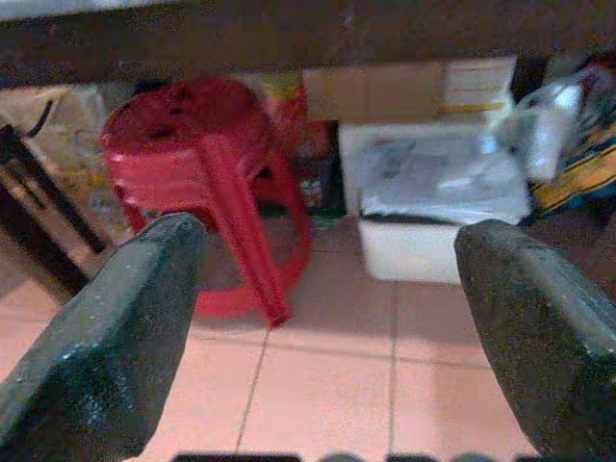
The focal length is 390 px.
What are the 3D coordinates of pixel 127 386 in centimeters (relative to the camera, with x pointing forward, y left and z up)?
(6.3, 2.9, -2.6)

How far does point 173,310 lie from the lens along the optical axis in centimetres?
7.7

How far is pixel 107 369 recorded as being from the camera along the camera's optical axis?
0.190 feet

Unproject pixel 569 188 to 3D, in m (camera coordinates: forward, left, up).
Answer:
(0.791, -0.528, 0.074)

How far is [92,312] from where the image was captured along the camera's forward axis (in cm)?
6.0

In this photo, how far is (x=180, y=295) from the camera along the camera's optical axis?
81mm

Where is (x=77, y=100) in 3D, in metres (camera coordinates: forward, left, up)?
(1.024, 0.605, 0.326)

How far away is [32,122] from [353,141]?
33.87 inches

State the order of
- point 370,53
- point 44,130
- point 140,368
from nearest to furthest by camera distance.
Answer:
point 140,368
point 370,53
point 44,130

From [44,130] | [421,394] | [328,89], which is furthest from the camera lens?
[44,130]

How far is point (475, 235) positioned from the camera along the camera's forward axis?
9.4 centimetres

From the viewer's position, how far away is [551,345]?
0.07 meters

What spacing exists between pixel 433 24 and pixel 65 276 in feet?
2.86

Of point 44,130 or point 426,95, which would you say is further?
point 44,130

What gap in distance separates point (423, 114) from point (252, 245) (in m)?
0.49

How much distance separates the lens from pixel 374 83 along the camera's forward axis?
2.821ft

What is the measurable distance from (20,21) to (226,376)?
2.314 ft

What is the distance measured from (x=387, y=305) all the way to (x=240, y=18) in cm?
70.8

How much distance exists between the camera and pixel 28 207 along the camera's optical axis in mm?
773

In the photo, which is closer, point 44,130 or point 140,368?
point 140,368

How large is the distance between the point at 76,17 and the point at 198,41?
0.385 feet

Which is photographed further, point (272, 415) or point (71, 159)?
point (71, 159)

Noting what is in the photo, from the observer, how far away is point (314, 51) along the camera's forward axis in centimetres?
37.1
